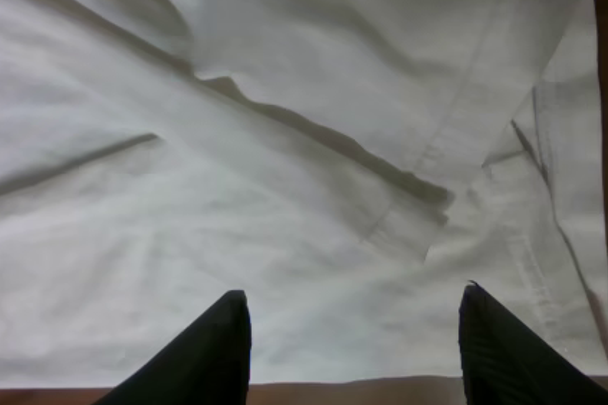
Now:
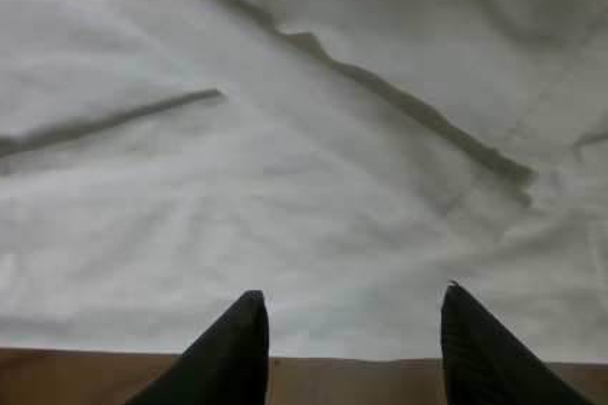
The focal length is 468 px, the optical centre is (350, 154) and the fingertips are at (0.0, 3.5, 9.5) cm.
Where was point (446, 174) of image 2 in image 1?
[366, 199]
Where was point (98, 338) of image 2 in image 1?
[73, 374]
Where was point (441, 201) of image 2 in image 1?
[364, 225]
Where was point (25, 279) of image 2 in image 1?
[2, 320]
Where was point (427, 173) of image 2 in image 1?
[348, 199]
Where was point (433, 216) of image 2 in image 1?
[358, 239]
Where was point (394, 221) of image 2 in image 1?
[333, 246]
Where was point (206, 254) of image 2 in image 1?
[165, 287]
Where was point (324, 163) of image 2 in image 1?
[257, 195]
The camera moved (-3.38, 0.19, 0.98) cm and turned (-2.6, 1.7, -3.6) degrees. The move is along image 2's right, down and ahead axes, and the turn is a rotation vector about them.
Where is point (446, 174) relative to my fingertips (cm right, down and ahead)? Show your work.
Same point in image 1: (366, 199)
Lens distortion: small
Without the rotation = (366, 199) rotated by (2.6, -1.7, 3.6) degrees = (350, 178)
Shift in x = 350 - 446 = -96 px
Pixels from centre = 350 - 350 = 0 px
Depth = (focal length * move right - pixels from centre * move ahead) / shift = (468 * (-3.38) - 0 * 0.98) / (-96) = (-1581.84 - 0) / (-96) = -1581.84 / (-96) = 16.5 cm
Right of the camera = (x - centre x) * depth / focal length = (446 - 350) * 16.5 / 468 = 3.4 cm
Down from the camera = (y - centre y) * depth / focal length = (174 - 154) * 16.5 / 468 = 0.7 cm
From the fingertips = (right, down, depth) - fingertips = (3.4, 0.7, 16.5) - (0.0, 3.5, 9.5) = (3.4, -2.8, 7.0) cm
Between the fingers? no
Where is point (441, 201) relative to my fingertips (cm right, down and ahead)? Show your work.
Same point in image 1: (364, 225)
Lens distortion: small
Without the rotation = (364, 225) rotated by (2.6, -1.7, 3.6) degrees = (346, 204)
Shift in x = 346 - 441 = -95 px
Pixels from centre = 346 - 350 = -4 px
Depth = (focal length * move right - pixels from centre * move ahead) / shift = (468 * (-3.38) - (-4) * 0.98) / (-95) = (-1581.84 - (-3.92)) / (-95) = -1577.92 / (-95) = 16.6 cm
Right of the camera = (x - centre x) * depth / focal length = (441 - 350) * 16.6 / 468 = 3.2 cm
Down from the camera = (y - centre y) * depth / focal length = (201 - 154) * 16.6 / 468 = 1.7 cm
From the fingertips = (right, down, depth) - fingertips = (3.2, 1.7, 16.6) - (0.0, 3.5, 9.5) = (3.2, -1.8, 7.1) cm
Between the fingers? no
